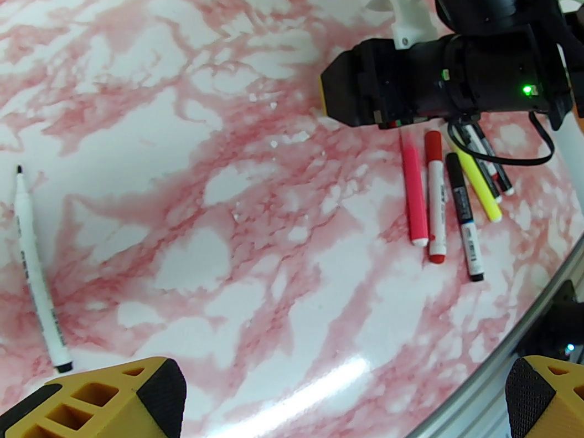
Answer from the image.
Prompt: If the next step is backing off from the red cap at pixel x=433, y=138, which way, left or right in the camera image, should the gripper head?
Options: right | left
Response: left

Prompt: Would a gripper nudging the red cap at pixel x=433, y=138 straight to the image's vertical midline push it right or left?
Options: right | left
Response: left

